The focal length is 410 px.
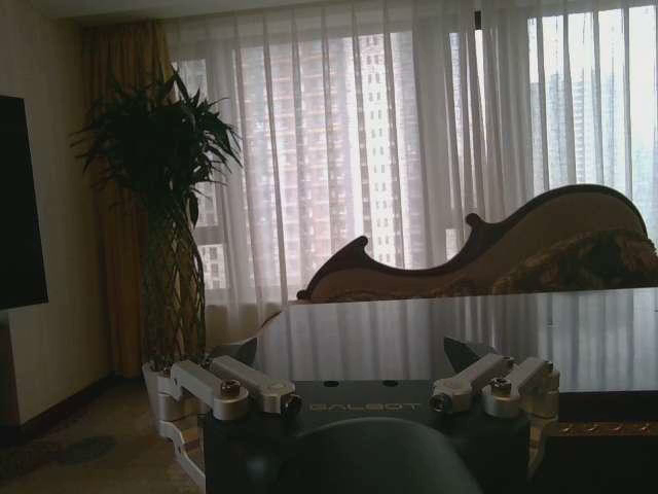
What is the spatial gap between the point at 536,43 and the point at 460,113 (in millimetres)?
629

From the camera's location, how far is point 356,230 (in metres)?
2.601

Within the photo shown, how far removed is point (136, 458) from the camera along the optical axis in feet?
5.836

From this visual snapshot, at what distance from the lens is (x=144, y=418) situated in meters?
2.160

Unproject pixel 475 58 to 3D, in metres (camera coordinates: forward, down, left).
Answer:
(2.519, -1.211, -0.910)

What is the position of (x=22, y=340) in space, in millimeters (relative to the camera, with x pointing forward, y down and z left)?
(2027, 448, 1557)

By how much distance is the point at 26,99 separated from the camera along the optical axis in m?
2.112

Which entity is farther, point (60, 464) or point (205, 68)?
point (205, 68)

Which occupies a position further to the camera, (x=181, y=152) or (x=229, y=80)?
(x=229, y=80)

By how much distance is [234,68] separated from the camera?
2614 millimetres

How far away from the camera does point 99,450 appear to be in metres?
1.867

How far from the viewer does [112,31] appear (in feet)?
8.156

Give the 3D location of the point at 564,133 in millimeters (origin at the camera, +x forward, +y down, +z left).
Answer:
(2512, -740, -1468)

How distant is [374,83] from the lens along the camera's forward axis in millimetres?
2554

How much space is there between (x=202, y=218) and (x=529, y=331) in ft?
8.172

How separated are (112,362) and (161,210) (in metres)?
1.367

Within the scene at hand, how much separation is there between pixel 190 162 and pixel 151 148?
186 millimetres

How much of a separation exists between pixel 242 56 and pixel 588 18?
2.166m

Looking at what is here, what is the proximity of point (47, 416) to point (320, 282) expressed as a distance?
1631mm

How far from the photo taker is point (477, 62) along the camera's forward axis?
8.271 ft

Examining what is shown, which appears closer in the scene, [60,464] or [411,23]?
[60,464]
